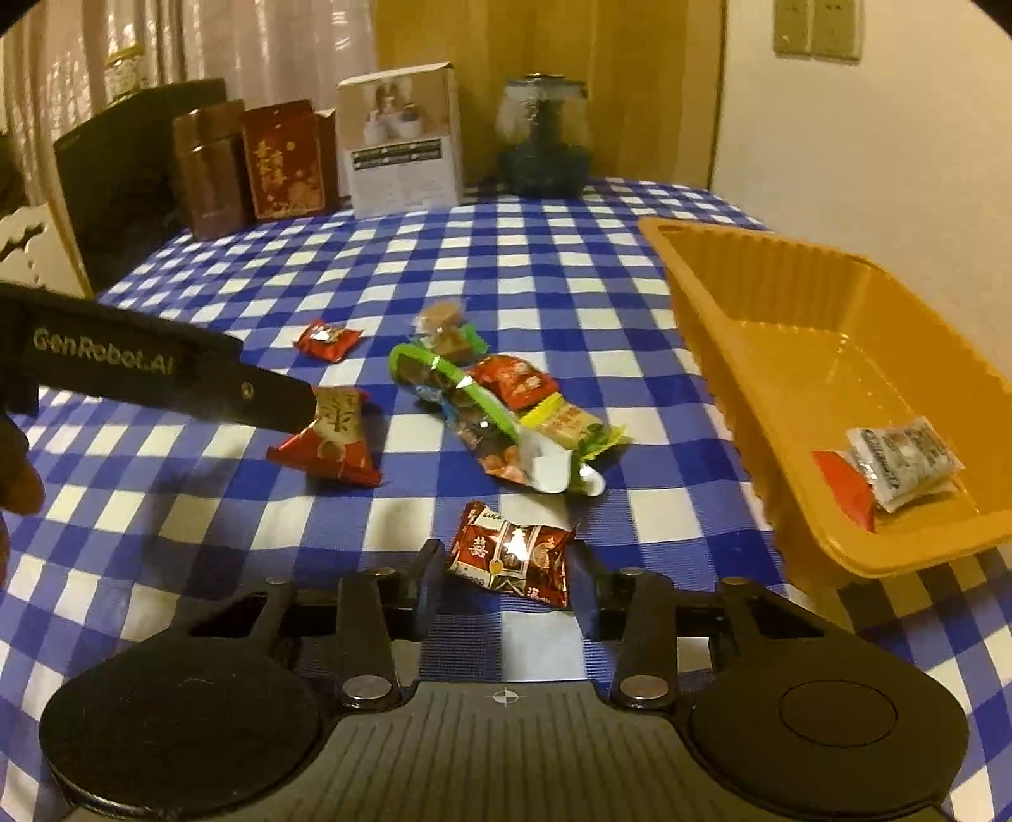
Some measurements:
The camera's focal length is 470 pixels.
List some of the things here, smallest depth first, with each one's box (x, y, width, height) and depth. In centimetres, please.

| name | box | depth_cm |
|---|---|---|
| red snack packet | [813, 451, 62, 81] | 14.8 |
| red snack packet | [448, 501, 125, 107] | 14.9 |
| red snack packet | [267, 387, 114, 100] | 19.5 |
| yellow candy packet | [521, 393, 106, 69] | 21.7 |
| red snack packet | [469, 354, 90, 58] | 23.7 |
| red snack packet | [294, 319, 67, 44] | 29.0 |
| orange plastic basket | [639, 218, 373, 367] | 29.4 |
| brown tin canister | [173, 100, 81, 140] | 45.6 |
| white cardboard box | [337, 63, 126, 154] | 47.1 |
| glass jar | [497, 74, 94, 123] | 49.0 |

